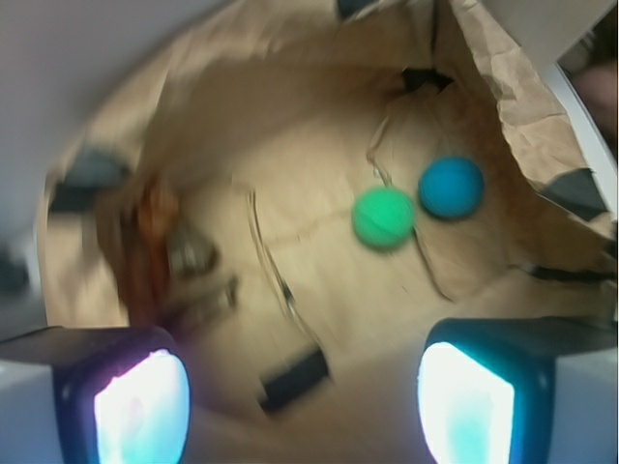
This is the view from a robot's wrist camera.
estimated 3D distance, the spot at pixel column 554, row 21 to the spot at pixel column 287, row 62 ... 7.0 inches
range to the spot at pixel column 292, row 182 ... 9.5 inches
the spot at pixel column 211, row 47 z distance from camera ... 6.2 inches
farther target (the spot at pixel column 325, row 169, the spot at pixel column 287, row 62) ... the spot at pixel column 325, row 169
